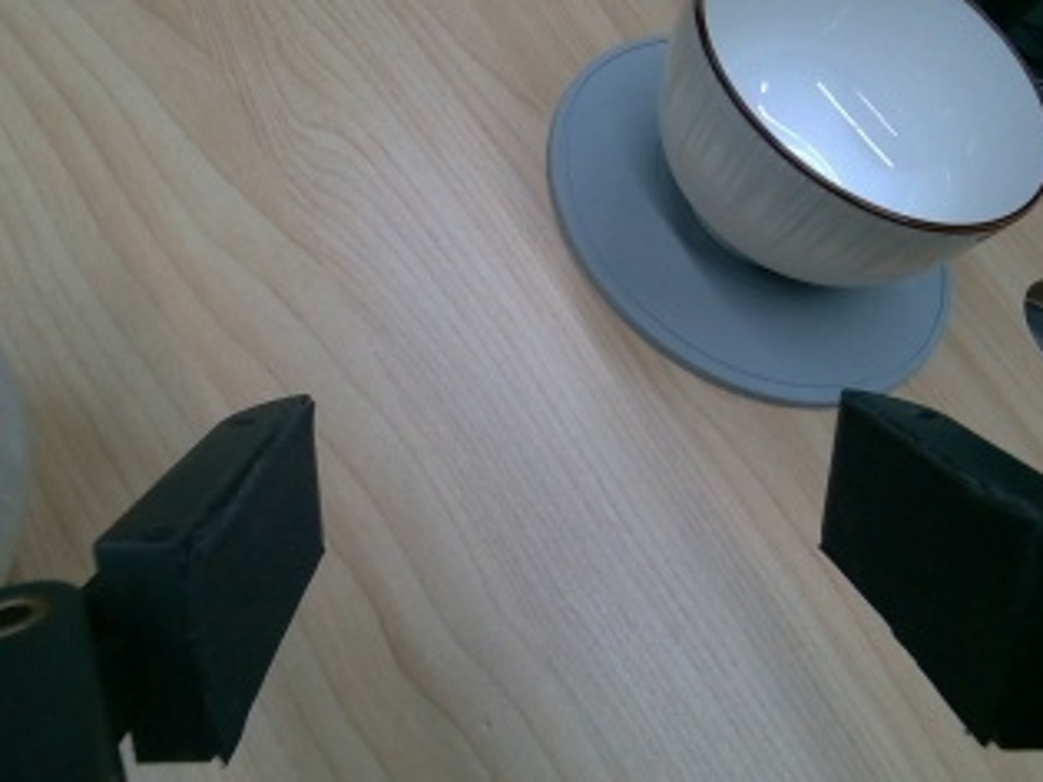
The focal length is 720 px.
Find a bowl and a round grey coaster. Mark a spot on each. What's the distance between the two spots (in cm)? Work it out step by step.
Bowl: at (918, 164), depth ~ 23.4 cm
Round grey coaster: at (793, 342), depth ~ 23.7 cm
Difference across the image ~ 7.1 cm
Depth difference = 23.7 - 23.4 = 0.3 cm
Total distance = sqrt(difference across the image**2 + depth difference**2) = sqrt(7.1**2 + 0.3**2) = 7.1 cm
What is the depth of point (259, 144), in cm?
21.9
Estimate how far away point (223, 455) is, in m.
0.08
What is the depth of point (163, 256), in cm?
19.6
